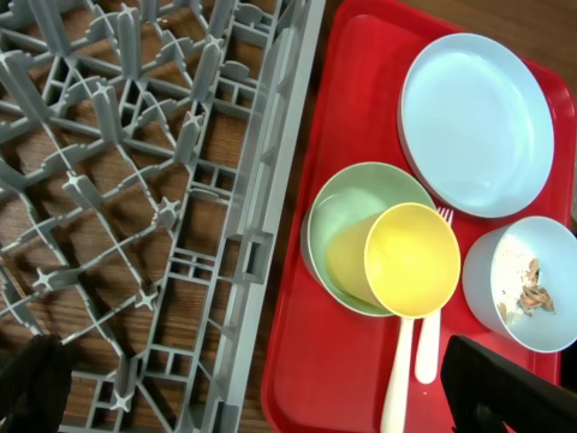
To approach the yellow cup from its side facing toward the gripper, should you come in from the left or right, in the camera's view?
Answer: left
After a vertical cut through the gripper's center, which piece, right or left, should I keep to get rid of the yellow cup?
Answer: left
